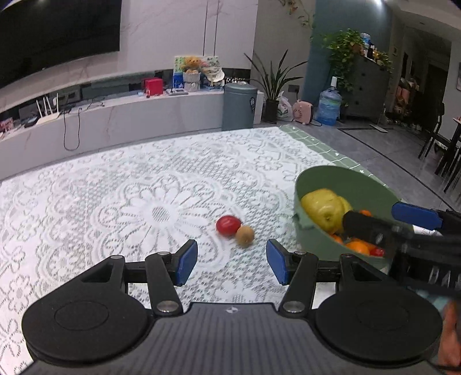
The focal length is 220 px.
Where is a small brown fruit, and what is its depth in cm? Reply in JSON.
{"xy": [245, 234], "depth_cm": 28.5}
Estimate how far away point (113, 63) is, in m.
1.237
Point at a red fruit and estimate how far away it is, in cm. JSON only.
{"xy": [228, 226], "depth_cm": 29.3}
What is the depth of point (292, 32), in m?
1.715
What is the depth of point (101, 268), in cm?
7.9
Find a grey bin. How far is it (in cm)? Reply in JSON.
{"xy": [239, 97], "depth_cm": 143.2}
